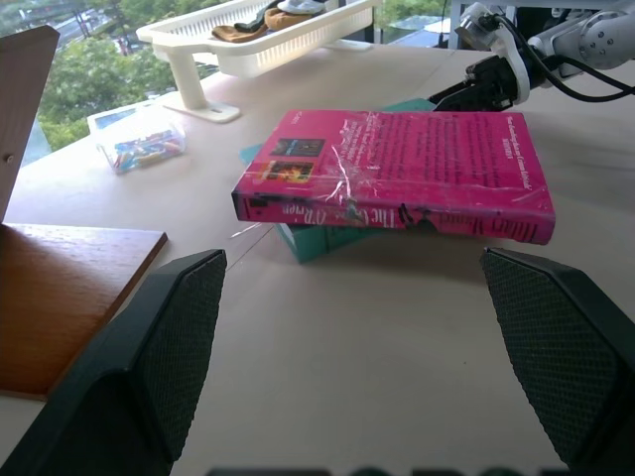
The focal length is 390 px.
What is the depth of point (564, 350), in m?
0.071
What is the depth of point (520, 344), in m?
0.087
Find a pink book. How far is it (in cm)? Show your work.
Location: (459, 173)
Opposite edges: (256, 157), (544, 179)
Apparent span = √((544 − 256)² + (179 − 157)²) = 289 px
Actual span ≈ 21.7 cm
Distance from the camera = focal length × actual span ÷ apparent span = 390 × 21.7 ÷ 289 = 29.3 cm
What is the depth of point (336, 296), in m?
0.281
